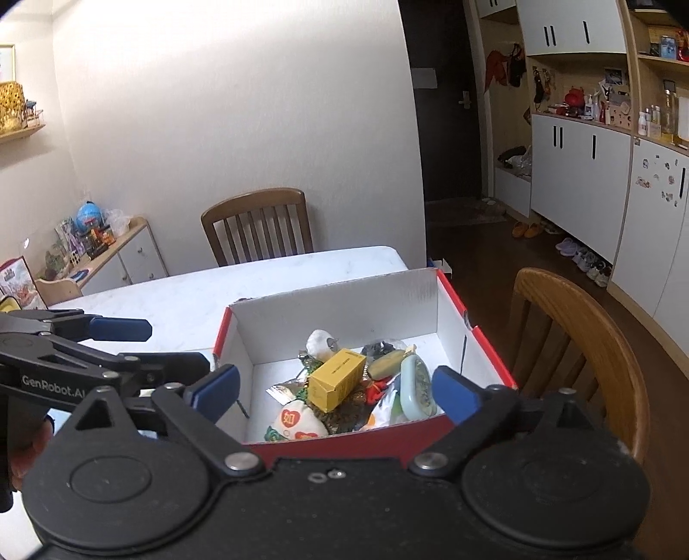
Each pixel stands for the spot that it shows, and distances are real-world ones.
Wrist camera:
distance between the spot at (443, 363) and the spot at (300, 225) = 1.02 meters.
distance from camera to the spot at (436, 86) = 2.40 meters.
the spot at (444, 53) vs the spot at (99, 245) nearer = The spot at (99, 245).
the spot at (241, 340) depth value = 0.42 meters.
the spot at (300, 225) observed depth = 1.30 meters.
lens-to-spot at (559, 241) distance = 2.07 meters.
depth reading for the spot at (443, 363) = 0.40 meters.
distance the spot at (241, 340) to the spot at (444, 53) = 3.12 meters.
